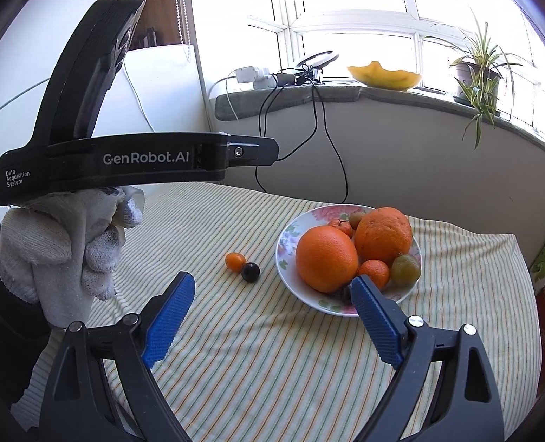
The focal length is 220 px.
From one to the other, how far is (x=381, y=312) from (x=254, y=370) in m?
0.148

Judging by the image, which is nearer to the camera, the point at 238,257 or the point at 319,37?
the point at 238,257

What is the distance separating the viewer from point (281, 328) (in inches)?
7.94

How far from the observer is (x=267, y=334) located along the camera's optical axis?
197 mm

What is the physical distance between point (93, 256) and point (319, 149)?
51.5cm

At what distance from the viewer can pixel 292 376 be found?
15.7cm

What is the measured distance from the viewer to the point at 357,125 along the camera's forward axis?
0.429 metres

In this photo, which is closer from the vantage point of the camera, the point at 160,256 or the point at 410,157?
the point at 160,256

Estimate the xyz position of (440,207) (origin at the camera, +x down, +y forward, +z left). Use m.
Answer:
(-0.031, 0.426, -0.422)

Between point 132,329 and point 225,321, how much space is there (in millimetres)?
166

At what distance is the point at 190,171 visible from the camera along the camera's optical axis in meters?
0.084

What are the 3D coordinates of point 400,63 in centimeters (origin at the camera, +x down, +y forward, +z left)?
(-83.2, 76.7, -68.1)

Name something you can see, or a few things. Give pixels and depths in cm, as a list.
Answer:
- small orange kumquat (235, 260): 26.7 cm
- flowered white bowl (287, 257): 25.0 cm
- dark round fruit (251, 272): 25.3 cm

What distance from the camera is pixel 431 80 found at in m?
0.720

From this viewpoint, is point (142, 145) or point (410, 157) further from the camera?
point (410, 157)

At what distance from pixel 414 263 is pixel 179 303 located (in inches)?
7.85

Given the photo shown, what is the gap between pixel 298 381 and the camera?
0.153 metres

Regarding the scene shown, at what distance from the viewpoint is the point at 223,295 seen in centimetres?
24.6
